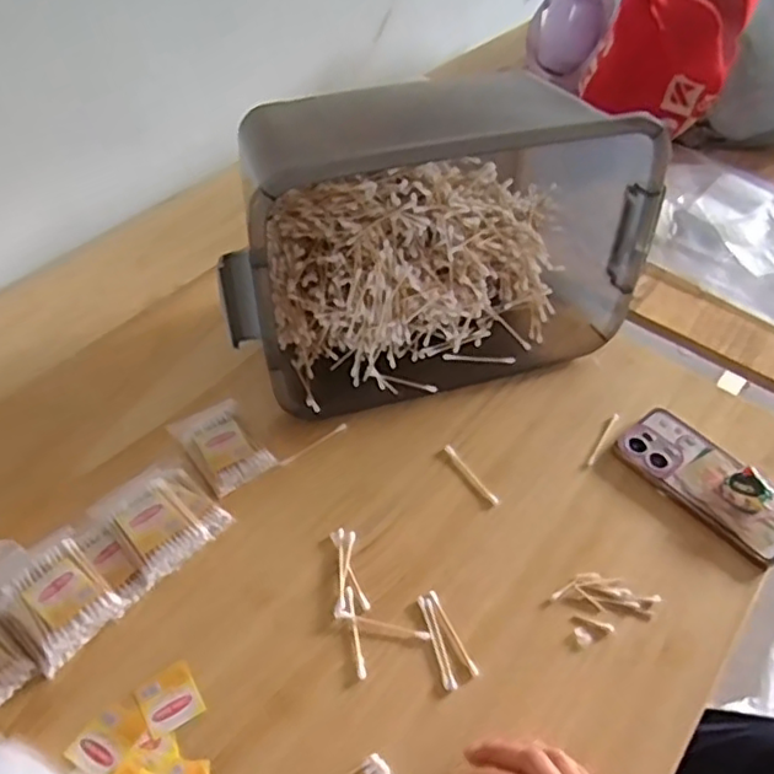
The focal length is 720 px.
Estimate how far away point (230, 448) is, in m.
0.636
